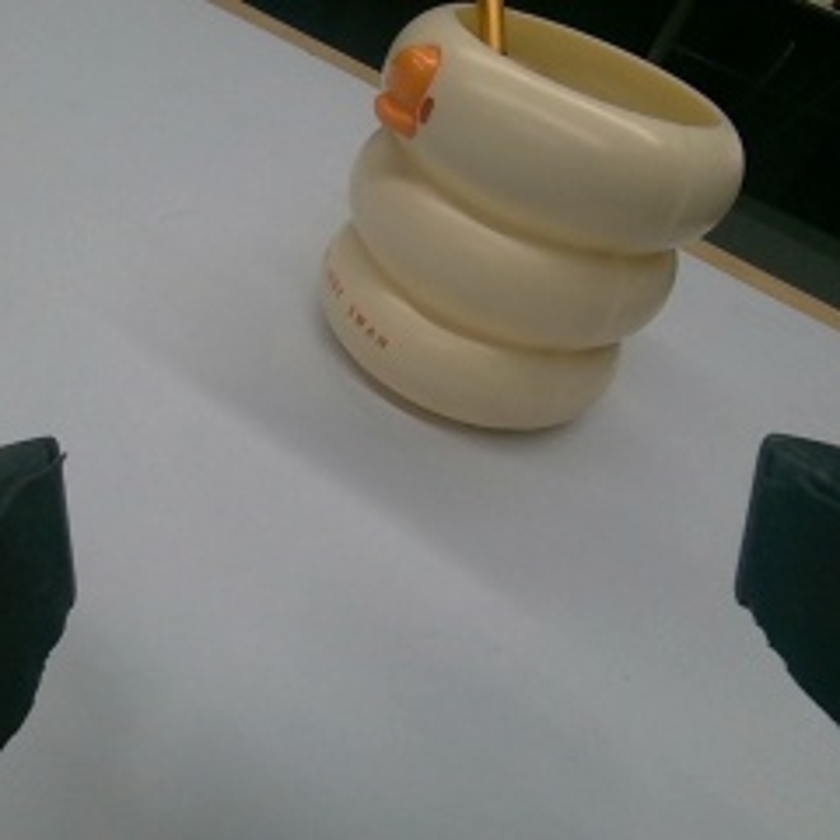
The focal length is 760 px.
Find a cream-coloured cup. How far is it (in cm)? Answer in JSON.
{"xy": [533, 292], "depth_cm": 20.1}
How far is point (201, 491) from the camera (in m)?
0.19
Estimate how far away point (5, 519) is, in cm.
7.6
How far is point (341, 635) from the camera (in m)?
0.17
